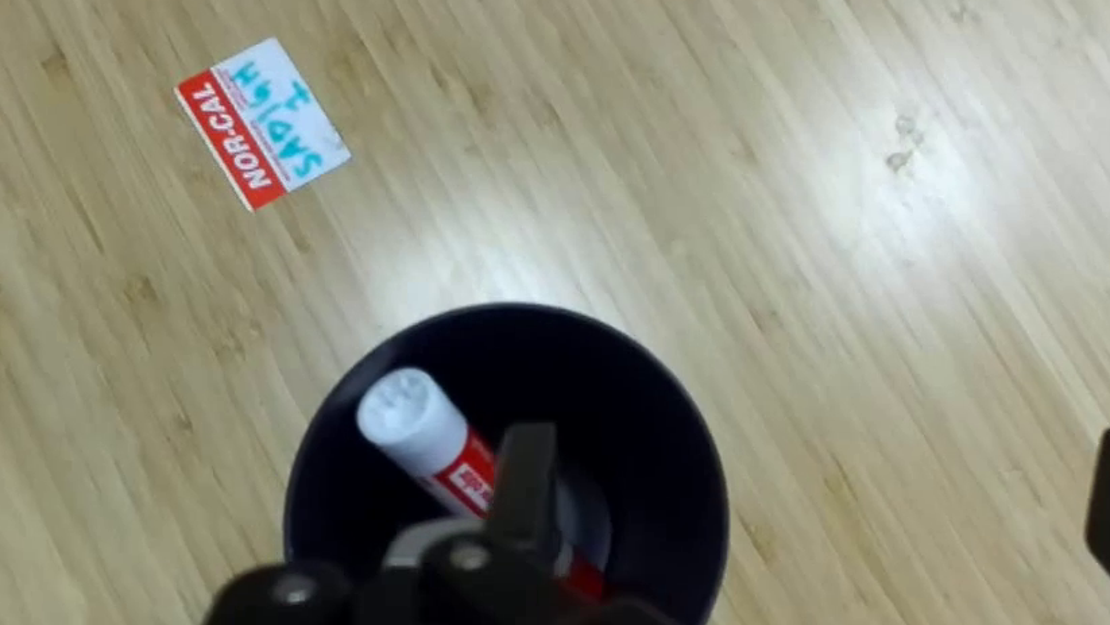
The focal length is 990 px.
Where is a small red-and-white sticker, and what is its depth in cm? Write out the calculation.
Location: (258, 115)
Endpoints: (224, 61), (301, 186)
Span in pixels = √((301 − 224)² + (186 − 61)²) = 147 px
Physical span ≈ 5.0 cm
Depth = focal length × physical span ÷ span in pixels = 990 × 5.0 ÷ 147 = 33.7 cm
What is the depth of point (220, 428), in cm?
30.5
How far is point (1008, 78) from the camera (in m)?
0.362
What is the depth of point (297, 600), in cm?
10.5
